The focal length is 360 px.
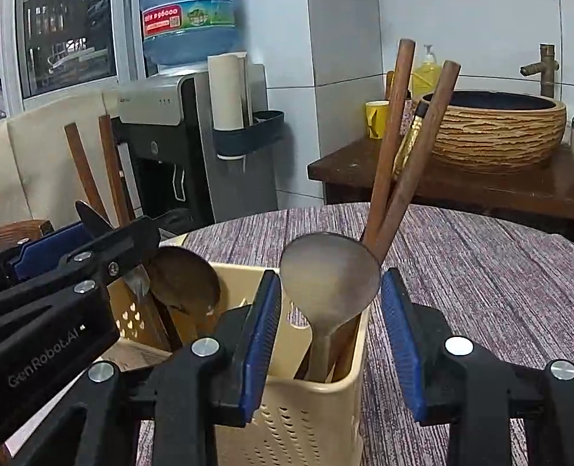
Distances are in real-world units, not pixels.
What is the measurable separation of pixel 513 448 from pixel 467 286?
212mm

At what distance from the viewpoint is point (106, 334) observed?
0.086 metres

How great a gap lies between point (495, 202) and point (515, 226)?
0.153 meters

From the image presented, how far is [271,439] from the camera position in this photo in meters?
0.156

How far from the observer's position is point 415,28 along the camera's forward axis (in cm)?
93.2

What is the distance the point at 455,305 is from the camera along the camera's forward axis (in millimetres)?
350

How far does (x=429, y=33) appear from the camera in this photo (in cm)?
91.4

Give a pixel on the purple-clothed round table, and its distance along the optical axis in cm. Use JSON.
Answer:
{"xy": [533, 305], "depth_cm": 31.6}

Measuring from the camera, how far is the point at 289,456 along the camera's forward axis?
167mm

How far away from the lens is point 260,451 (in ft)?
0.562

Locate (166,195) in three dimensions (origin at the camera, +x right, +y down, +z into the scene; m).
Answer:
(-0.344, -0.099, 0.977)

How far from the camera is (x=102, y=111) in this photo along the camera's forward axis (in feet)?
2.891

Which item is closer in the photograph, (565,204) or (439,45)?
(565,204)

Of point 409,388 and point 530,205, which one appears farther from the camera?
point 530,205

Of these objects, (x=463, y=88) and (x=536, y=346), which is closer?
(x=536, y=346)

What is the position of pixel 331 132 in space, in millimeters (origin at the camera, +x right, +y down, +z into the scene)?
(114, -263, 911)

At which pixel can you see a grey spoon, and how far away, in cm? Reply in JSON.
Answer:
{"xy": [329, 276], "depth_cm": 14.0}

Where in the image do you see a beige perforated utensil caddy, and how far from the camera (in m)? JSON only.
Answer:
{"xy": [293, 440], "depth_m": 0.150}

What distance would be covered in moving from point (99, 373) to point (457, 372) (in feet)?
0.269

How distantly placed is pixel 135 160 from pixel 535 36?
120.6 cm
